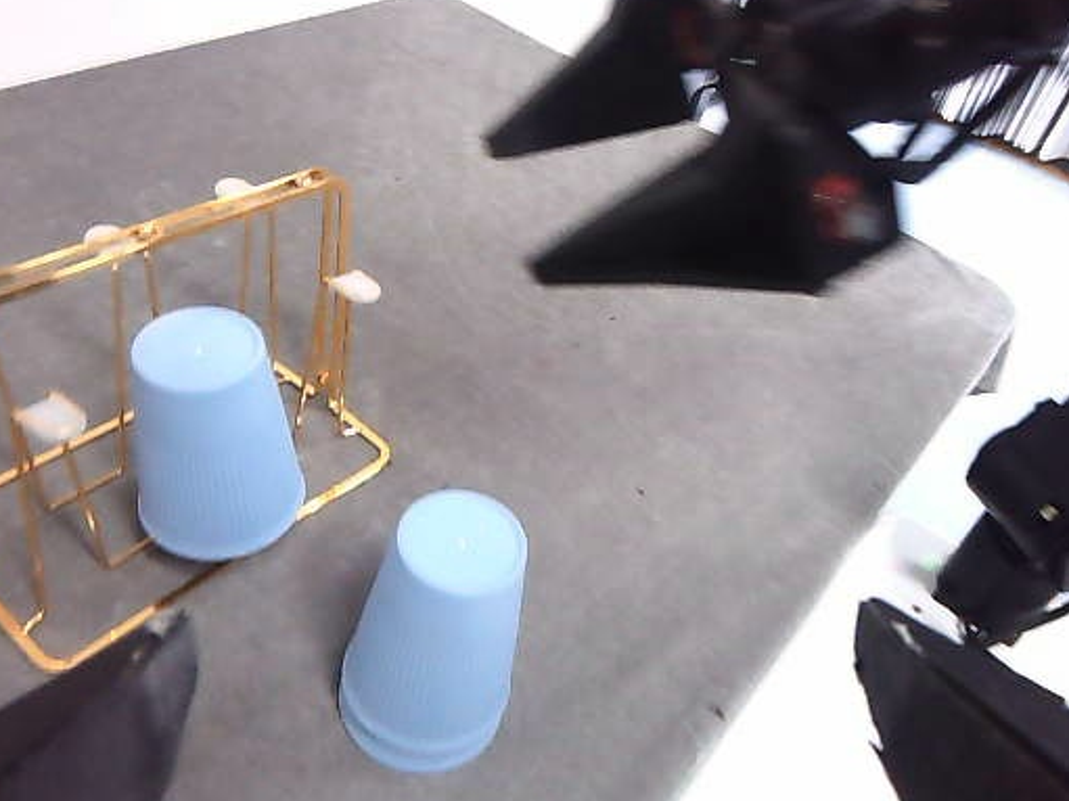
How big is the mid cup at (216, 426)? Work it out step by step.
True span ~ 13.0 cm
Edges: (211, 305), (222, 562)
Apparent span = sqrt((222 - 211)**2 + (562 - 305)**2) = 257 px
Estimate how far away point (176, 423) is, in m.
0.424
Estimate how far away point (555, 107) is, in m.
0.353
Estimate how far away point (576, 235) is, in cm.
29.1
